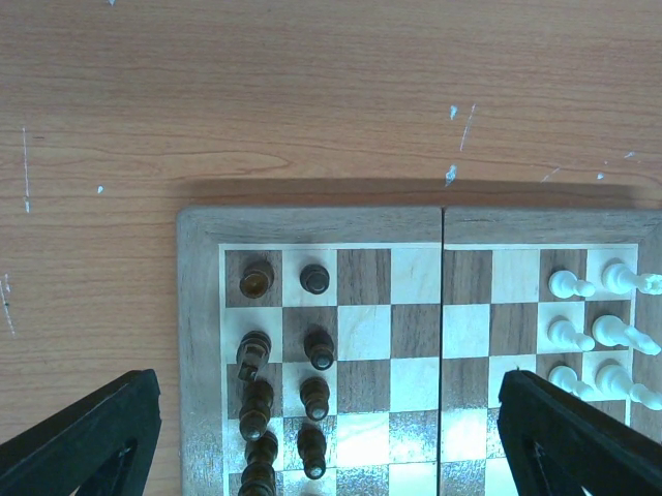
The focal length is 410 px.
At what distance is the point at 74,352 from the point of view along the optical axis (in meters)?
0.231

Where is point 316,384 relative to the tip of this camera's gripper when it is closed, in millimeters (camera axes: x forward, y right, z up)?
(119, -7, -37)

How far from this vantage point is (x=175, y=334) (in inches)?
9.28

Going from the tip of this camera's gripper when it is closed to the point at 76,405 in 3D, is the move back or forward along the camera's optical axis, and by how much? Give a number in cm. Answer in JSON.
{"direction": "back", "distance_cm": 2.3}

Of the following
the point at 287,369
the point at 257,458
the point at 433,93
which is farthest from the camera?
the point at 433,93

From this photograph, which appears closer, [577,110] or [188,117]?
[188,117]

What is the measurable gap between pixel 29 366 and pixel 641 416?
1.196 ft

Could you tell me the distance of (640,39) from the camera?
0.255 m

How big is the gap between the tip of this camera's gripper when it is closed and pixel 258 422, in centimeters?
10.3

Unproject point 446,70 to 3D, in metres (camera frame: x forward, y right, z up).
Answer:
(0.244, 0.072, 0.109)

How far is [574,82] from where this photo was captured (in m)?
0.253

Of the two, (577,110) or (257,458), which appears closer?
(257,458)

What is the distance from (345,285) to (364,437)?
0.087 metres

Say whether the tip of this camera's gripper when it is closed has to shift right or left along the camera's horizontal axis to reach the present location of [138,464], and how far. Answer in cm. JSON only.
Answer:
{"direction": "left", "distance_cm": 4.1}

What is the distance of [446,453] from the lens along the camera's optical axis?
23.1 centimetres

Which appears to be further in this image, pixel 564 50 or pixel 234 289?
pixel 564 50

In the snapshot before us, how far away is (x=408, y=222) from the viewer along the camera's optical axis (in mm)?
221

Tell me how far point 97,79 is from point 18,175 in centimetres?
6.9

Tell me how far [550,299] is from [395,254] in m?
0.097

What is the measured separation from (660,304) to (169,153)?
0.999 ft

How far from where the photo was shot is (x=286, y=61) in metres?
0.234

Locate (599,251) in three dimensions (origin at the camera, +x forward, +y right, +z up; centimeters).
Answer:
(23.4, 15.9, -0.1)

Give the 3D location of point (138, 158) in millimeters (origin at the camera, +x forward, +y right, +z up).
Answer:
(228, -107, 52)

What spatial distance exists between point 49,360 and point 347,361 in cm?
17.1

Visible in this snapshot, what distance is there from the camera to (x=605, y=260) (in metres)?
0.235

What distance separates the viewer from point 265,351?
0.189 meters

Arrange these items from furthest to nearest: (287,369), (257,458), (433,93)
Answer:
(433,93)
(287,369)
(257,458)
